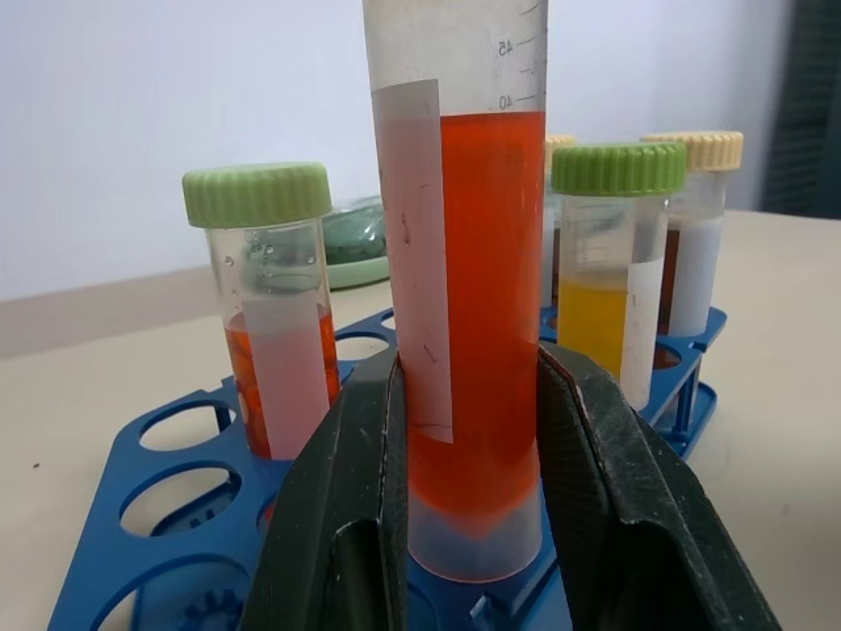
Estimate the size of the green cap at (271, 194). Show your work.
Physical size ≈ 3.3 cm
Endpoints: (185, 202), (328, 189)
Size in pixels = √((328 - 185)² + (202 - 189)²) = 144 px
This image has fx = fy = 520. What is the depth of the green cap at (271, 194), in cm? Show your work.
Distance = focal length · physical size / size in pixels = 520 · 3.3 / 144 = 11.9 cm
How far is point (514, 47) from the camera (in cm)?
7.4
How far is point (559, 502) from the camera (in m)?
0.079
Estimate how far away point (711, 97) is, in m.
0.928
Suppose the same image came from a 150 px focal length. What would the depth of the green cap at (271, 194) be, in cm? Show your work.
Distance = focal length · physical size / size in pixels = 150 · 3.3 / 144 = 3.4 cm
